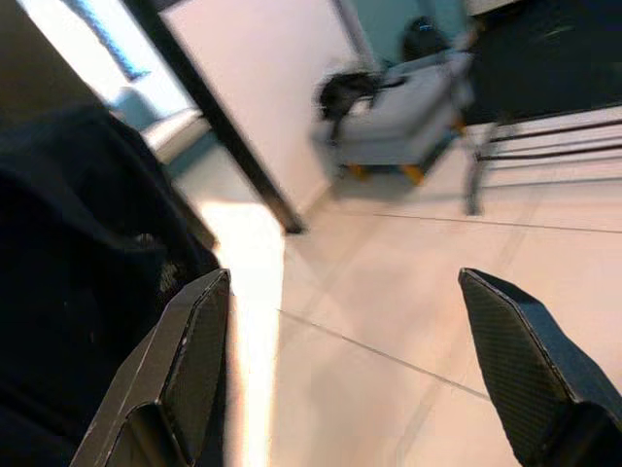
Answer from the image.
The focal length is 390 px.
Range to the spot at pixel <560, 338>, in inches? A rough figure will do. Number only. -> 3
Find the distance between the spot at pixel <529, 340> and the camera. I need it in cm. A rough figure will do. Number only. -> 8
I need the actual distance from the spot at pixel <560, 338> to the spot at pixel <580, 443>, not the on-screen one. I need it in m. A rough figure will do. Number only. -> 0.02
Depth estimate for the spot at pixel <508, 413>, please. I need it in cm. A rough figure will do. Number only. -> 8
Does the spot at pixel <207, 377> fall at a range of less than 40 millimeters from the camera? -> No.
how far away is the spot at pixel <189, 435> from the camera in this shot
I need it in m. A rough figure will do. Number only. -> 0.07
